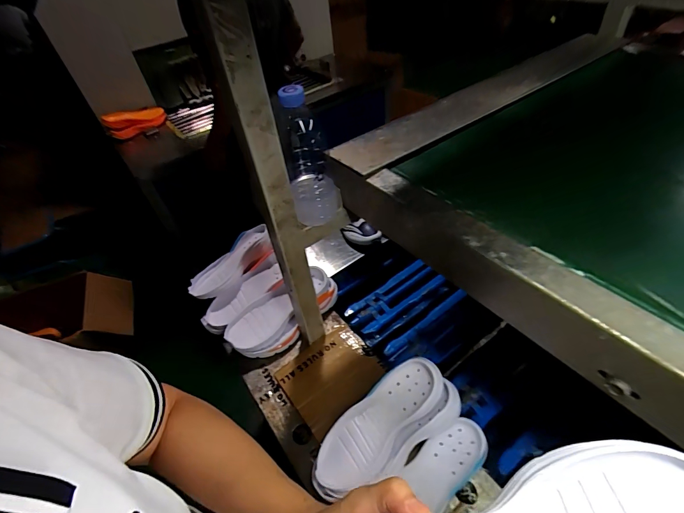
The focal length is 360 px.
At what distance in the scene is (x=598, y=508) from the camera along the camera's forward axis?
212 millimetres

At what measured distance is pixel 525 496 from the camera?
0.706 feet

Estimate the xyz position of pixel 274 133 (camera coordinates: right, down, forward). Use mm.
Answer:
(-83, -150, 437)

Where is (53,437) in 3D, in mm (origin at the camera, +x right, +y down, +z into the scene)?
(-159, 100, 197)

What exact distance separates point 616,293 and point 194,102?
1.944 m

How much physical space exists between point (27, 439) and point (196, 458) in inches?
6.77

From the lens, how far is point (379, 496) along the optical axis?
0.762 feet

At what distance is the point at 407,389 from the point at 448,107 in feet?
1.527

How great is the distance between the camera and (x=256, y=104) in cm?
40.0

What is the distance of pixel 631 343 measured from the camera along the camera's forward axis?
0.285 m

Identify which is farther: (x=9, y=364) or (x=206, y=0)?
(x=206, y=0)

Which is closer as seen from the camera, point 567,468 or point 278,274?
point 567,468

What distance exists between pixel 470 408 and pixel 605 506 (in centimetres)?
46.4

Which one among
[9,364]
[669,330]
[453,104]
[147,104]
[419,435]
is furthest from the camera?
[147,104]

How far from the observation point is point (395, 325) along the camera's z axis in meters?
0.991

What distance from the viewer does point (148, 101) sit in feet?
5.391

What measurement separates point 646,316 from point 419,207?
23.9cm

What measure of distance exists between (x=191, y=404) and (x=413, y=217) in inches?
12.81

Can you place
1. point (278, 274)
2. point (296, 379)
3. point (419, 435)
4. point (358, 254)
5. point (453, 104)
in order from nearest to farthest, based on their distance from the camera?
point (419, 435) < point (453, 104) < point (296, 379) < point (278, 274) < point (358, 254)

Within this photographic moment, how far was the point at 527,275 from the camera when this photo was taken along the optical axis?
1.120ft

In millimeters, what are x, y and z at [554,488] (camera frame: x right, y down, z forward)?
(130, 142, 218)

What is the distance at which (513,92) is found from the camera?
61.3cm

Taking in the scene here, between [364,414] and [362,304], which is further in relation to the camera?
[362,304]
